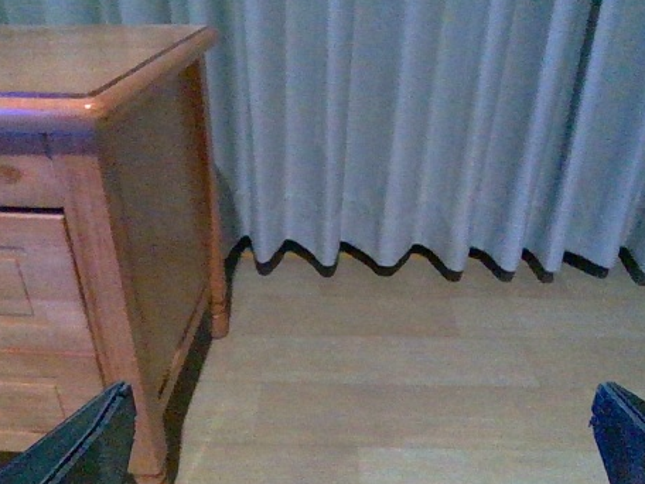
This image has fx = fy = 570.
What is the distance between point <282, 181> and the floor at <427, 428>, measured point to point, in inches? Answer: It's about 21 inches.
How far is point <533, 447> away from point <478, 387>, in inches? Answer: Roughly 5 inches in a straight line.
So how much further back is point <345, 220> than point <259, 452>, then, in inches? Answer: It's 15 inches farther away.
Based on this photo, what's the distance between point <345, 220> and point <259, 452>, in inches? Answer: I'd say 21 inches.
